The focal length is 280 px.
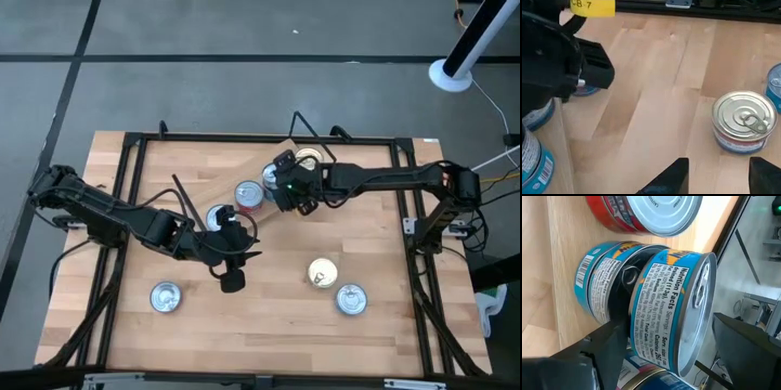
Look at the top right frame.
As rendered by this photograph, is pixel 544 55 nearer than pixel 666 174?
No

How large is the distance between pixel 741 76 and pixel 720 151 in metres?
0.15

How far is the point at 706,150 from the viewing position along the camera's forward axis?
1.230ft

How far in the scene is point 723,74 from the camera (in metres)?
0.46

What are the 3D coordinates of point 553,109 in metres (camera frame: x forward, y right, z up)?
(0.405, -0.131, -0.018)

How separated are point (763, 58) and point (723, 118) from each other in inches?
7.00

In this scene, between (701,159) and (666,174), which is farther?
(701,159)

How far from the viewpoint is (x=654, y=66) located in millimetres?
500

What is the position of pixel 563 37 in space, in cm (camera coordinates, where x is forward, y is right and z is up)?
(20.0, -5.7, 3.9)

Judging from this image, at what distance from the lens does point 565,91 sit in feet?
0.63

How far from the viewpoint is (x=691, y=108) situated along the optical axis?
16.77 inches

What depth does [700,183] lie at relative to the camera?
13.58 inches

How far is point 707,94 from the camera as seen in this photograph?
1.440ft

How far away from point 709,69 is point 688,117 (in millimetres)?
105

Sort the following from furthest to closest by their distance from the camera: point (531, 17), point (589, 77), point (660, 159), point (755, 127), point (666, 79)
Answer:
point (666, 79), point (660, 159), point (755, 127), point (589, 77), point (531, 17)

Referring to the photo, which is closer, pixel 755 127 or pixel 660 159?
pixel 755 127

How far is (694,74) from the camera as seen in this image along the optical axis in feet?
1.55

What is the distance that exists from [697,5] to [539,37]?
43.4 cm

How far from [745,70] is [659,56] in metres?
0.15

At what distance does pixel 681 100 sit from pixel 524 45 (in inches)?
11.19

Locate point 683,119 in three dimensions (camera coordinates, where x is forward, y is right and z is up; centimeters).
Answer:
(41.5, 4.9, -3.4)

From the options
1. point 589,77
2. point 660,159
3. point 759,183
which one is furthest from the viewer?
point 660,159

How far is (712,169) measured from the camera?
1.162 ft
